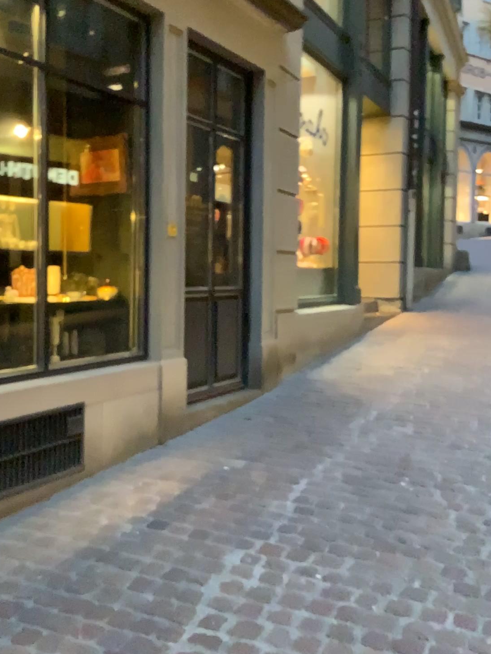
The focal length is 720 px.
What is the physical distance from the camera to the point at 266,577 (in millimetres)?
2651

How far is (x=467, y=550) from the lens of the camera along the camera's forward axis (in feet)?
9.44

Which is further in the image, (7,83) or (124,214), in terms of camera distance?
(124,214)

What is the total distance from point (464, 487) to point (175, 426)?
5.67ft

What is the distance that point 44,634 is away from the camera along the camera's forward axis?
7.46ft

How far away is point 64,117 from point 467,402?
322 cm

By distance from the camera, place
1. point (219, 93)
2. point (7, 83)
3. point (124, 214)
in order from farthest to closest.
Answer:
point (219, 93), point (124, 214), point (7, 83)

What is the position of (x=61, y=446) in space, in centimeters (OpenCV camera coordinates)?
(-89, 58, 349)

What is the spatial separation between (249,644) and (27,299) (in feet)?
6.41

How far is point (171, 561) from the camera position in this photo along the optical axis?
276 cm

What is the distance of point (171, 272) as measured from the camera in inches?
167

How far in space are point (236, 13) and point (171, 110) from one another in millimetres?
1075

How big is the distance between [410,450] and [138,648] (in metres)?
2.21

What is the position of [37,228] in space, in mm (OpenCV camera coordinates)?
(-1011, -479, 3461)

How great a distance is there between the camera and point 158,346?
427cm

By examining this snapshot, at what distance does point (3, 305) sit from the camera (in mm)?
3613

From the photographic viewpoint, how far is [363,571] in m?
2.71

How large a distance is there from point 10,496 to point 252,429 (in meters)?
1.66

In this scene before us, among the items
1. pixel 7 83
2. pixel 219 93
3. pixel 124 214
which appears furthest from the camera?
pixel 219 93

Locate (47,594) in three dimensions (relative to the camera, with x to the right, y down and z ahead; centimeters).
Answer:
(-68, 92, 251)

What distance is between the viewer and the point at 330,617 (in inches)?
94.4

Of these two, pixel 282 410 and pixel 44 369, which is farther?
pixel 282 410
